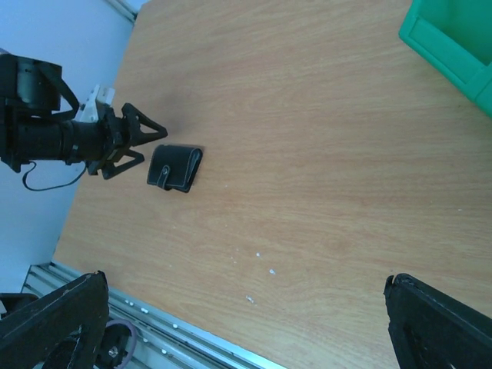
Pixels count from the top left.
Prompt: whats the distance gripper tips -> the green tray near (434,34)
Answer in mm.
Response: 332 millimetres.

